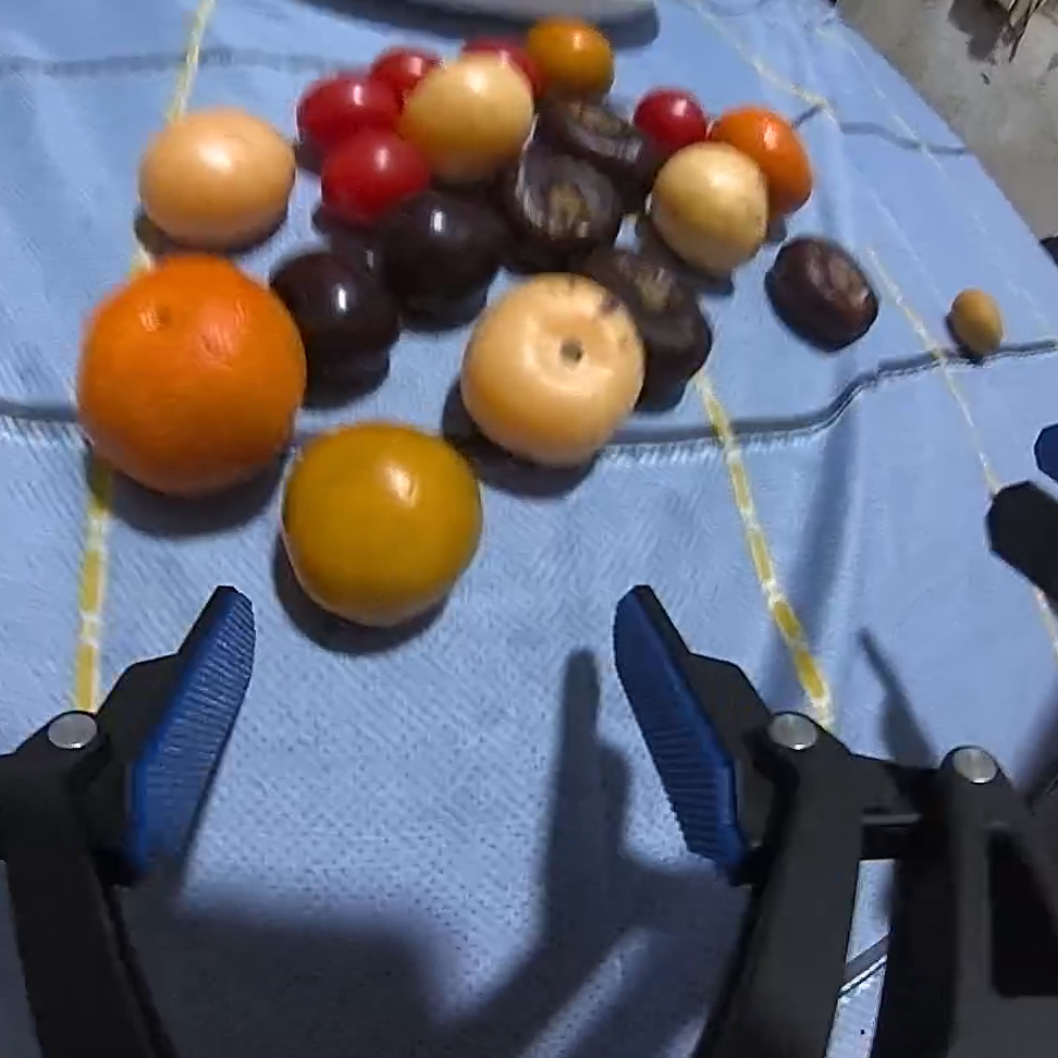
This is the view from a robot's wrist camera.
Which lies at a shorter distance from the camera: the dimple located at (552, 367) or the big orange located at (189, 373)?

the big orange

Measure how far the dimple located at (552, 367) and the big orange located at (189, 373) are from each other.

0.068 m

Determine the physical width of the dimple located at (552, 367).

0.037 m

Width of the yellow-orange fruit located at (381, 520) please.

0.034 m

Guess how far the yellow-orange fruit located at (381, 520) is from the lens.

0.104 m

